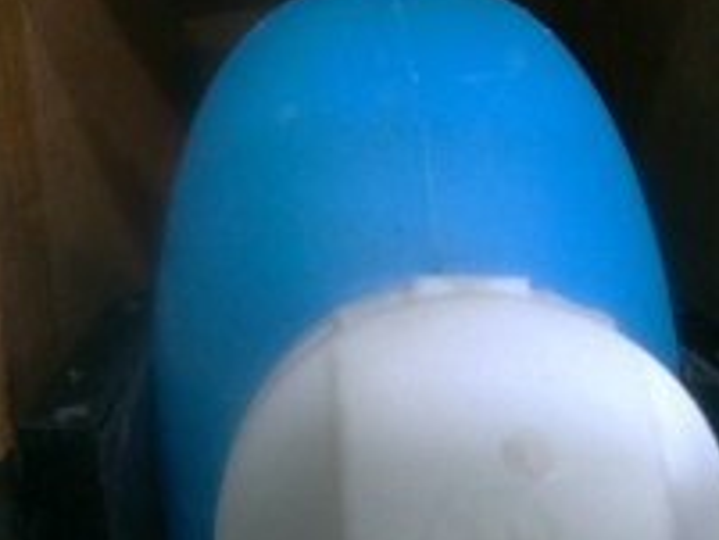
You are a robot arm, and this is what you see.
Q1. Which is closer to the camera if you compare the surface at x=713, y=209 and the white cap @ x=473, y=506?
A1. the white cap @ x=473, y=506

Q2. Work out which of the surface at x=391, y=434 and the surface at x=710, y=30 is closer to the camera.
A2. The surface at x=391, y=434, by the look of it.

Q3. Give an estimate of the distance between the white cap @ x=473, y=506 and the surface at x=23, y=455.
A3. Somewhere around 40 millimeters.

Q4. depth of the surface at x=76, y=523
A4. The camera is 68 millimeters from the surface at x=76, y=523.

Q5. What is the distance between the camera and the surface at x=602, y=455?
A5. Approximately 55 millimeters.

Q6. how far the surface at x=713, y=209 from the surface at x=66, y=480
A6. I get 76 millimeters.

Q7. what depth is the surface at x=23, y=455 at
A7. 67 millimeters.

